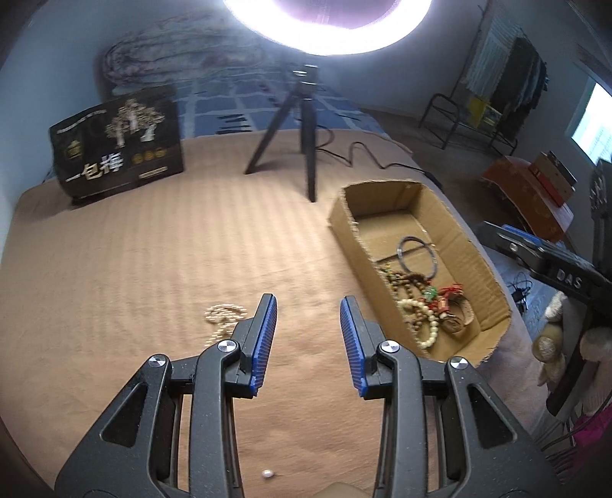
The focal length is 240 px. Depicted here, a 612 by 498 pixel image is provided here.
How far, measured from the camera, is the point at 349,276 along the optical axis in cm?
28.5

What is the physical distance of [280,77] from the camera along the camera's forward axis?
0.840m

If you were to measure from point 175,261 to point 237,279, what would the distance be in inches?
3.25

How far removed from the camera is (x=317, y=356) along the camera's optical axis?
21.9cm

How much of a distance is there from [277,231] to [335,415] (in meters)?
0.231

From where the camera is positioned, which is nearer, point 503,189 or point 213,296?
point 213,296

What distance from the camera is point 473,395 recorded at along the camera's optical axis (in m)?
0.050

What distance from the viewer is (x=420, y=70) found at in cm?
140.4

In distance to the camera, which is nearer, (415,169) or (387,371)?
(387,371)

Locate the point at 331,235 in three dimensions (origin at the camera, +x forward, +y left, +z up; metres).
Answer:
(0.322, -0.033, 0.009)

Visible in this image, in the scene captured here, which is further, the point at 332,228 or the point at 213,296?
the point at 332,228

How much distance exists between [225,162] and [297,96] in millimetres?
174

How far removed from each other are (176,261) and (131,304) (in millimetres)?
78

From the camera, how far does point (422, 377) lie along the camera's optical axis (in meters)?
0.061

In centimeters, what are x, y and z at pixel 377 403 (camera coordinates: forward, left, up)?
(19.4, -7.3, -16.7)

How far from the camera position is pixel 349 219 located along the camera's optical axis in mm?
256

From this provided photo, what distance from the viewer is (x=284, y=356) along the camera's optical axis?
0.213m
